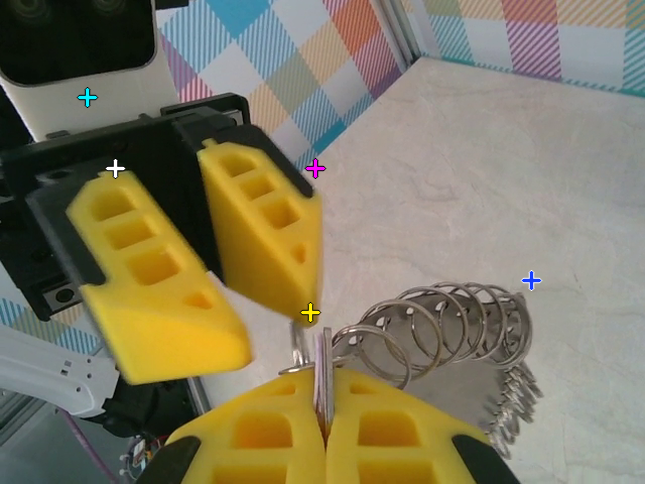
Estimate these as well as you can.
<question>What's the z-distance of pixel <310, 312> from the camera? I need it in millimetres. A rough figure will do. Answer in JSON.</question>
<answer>{"value_mm": 110}</answer>
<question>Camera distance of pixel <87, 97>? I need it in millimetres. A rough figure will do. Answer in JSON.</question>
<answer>{"value_mm": 132}</answer>
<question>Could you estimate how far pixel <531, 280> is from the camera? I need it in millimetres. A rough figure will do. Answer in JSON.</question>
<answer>{"value_mm": 448}</answer>
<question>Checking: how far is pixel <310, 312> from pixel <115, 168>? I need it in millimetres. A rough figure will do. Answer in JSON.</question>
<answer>{"value_mm": 72}</answer>
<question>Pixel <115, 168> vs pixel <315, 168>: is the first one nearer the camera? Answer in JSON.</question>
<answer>{"value": true}</answer>
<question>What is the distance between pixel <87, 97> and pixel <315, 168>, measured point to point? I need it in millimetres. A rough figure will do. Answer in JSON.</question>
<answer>{"value_mm": 659}</answer>
